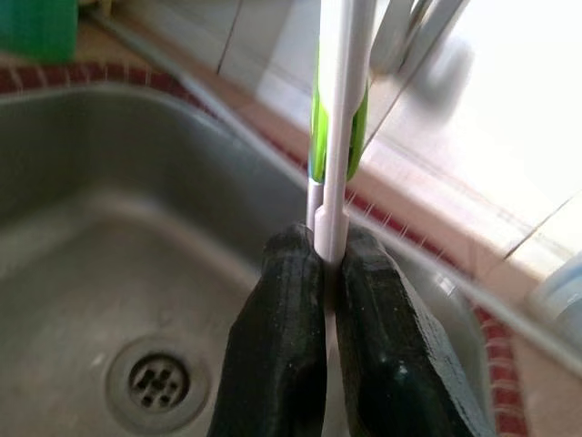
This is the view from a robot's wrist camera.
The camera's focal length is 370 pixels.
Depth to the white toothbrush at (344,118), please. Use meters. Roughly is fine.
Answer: 0.07 meters.
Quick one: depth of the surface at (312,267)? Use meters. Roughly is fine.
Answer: Maybe 0.07 meters.
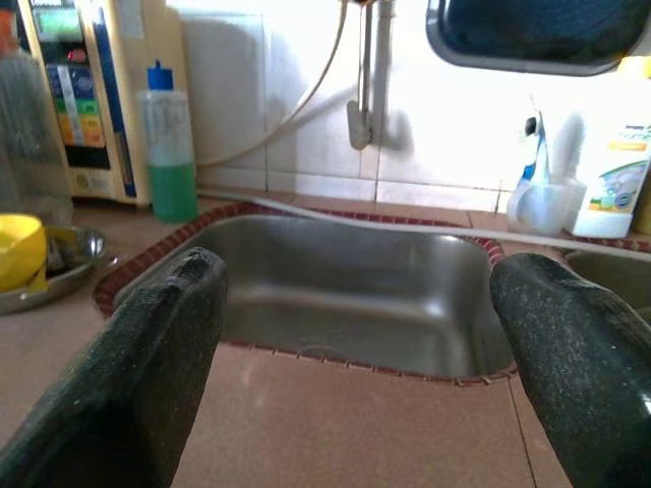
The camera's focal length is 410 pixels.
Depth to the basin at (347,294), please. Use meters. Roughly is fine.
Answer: 0.64 meters.
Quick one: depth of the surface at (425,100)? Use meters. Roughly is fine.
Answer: Maybe 0.60 meters.
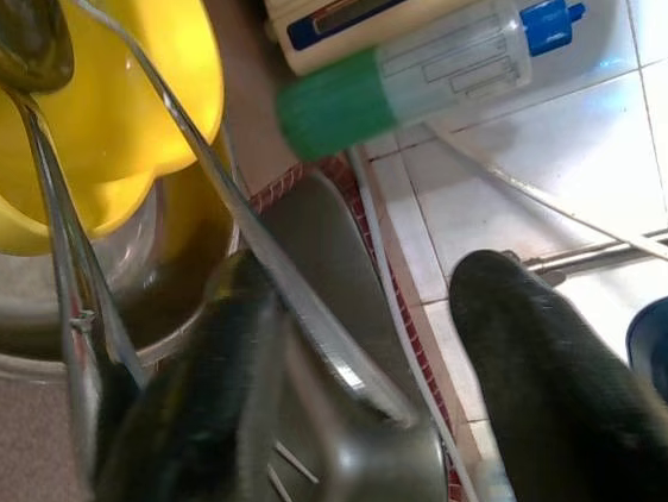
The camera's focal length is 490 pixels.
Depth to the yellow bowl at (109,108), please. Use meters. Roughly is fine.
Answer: 0.16 meters.
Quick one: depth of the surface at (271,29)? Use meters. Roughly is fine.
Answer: Maybe 0.33 meters.
